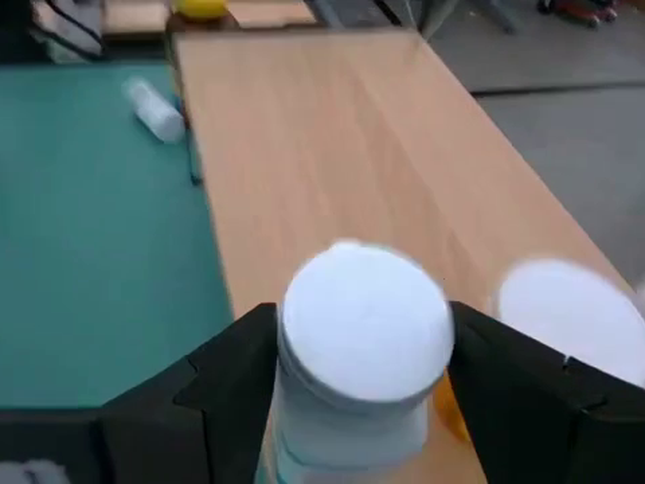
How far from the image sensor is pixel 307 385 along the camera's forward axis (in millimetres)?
90

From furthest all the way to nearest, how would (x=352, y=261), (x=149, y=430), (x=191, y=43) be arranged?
1. (x=191, y=43)
2. (x=352, y=261)
3. (x=149, y=430)

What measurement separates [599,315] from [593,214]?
194.3cm

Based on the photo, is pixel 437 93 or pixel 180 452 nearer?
pixel 180 452

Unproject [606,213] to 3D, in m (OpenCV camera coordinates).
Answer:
(1.162, -0.118, 1.790)

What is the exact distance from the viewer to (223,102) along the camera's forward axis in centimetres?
27.0

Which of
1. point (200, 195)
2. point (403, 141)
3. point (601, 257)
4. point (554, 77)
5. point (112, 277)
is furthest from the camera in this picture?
point (554, 77)

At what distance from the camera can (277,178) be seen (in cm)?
23.6

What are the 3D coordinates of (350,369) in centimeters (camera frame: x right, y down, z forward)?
(0.5, 2.5, 8.7)

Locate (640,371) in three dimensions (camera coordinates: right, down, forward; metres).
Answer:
(0.083, 0.034, 0.113)

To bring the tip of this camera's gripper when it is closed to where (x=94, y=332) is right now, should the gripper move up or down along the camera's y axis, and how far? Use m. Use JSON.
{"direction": "down", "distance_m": 0.048}

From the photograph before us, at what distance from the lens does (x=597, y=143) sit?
2094 mm

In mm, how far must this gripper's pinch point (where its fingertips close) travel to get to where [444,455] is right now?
86

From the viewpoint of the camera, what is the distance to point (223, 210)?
8.55 inches

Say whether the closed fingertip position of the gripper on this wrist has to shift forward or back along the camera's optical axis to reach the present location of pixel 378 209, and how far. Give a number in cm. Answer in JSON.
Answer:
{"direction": "forward", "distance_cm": 12.3}

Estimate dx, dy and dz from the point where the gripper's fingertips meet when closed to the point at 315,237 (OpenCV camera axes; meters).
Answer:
(-0.012, -0.022, 0.106)

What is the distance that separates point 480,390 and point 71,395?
295mm

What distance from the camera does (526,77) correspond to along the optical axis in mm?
2402

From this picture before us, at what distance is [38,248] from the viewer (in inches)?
13.95

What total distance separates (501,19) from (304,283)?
3.271 metres

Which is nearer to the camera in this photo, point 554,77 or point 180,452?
point 180,452

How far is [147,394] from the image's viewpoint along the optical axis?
6.1 cm

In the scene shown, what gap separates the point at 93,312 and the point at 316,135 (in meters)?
0.218

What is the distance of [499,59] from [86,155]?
2.582 metres

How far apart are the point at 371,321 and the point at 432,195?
0.164m

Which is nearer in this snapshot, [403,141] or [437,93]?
[403,141]

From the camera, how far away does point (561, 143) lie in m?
2.053
